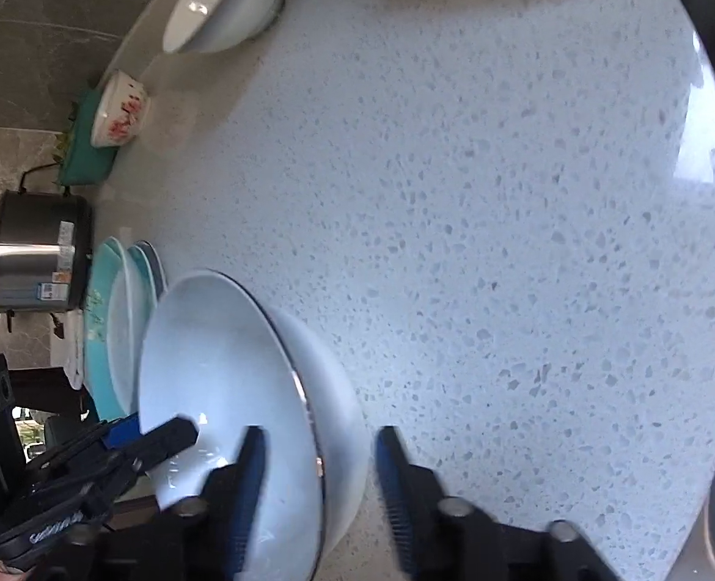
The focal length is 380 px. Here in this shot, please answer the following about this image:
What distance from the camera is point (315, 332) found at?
0.184 m

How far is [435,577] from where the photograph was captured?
6.1 cm

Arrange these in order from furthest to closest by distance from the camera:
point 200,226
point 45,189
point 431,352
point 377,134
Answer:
point 45,189 > point 200,226 > point 377,134 > point 431,352

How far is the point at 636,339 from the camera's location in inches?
3.79

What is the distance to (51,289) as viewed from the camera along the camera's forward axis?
1.693 ft

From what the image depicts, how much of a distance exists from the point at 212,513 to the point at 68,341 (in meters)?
0.809

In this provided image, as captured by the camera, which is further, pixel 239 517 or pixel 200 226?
pixel 200 226

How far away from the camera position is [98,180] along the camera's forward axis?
0.530 m

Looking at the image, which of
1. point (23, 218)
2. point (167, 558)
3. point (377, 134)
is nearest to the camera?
point (167, 558)

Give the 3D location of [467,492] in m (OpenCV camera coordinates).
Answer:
(0.045, 0.077, 0.127)

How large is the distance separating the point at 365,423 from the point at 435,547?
9.4cm

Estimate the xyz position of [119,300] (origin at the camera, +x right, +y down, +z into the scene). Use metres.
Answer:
(-0.257, 0.005, 0.349)

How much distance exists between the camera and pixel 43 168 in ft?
2.084

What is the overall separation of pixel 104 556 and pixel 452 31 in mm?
228

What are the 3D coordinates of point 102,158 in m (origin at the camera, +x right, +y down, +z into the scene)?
(-0.413, -0.238, 0.492)

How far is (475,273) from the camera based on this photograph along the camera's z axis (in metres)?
0.136

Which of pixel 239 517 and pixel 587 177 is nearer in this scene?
pixel 239 517

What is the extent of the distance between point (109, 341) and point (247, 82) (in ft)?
1.061

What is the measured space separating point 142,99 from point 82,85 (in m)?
0.281

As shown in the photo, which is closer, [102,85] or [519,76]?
[519,76]

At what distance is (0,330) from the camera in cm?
58.1

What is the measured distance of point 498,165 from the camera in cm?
13.1
